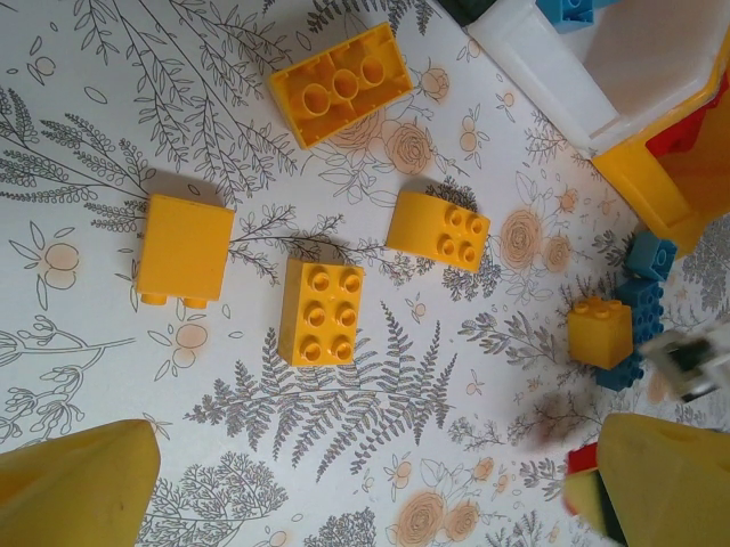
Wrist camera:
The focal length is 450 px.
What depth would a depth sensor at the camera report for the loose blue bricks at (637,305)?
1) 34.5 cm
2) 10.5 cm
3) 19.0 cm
1

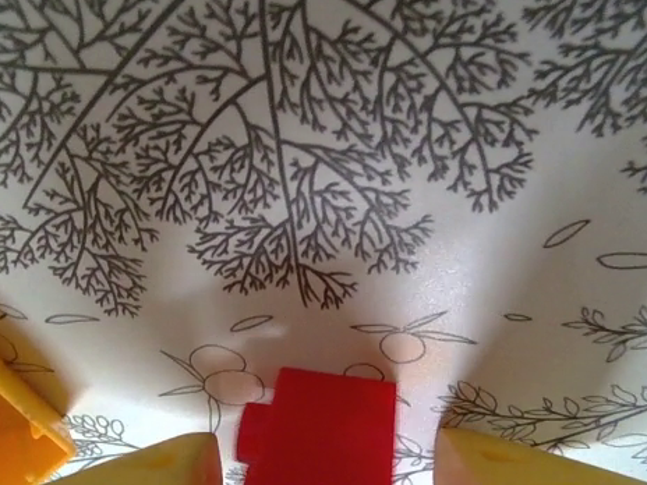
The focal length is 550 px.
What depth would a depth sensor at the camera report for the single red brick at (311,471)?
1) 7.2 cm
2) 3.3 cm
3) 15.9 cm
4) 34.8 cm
1

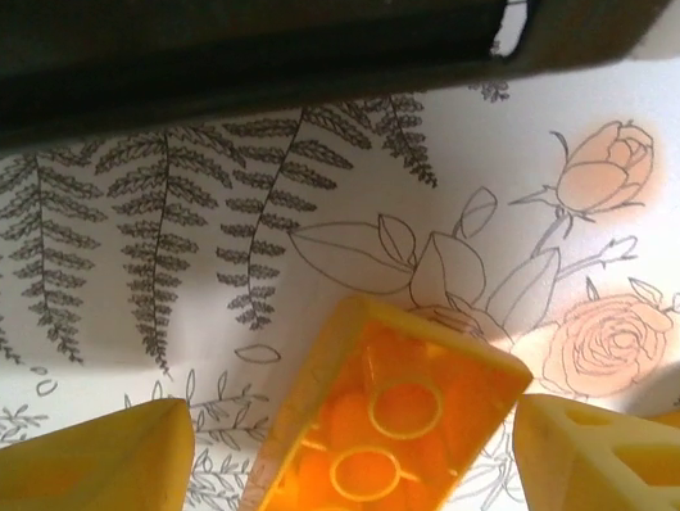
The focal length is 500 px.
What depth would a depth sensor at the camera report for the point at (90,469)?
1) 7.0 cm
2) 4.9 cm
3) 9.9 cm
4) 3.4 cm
1

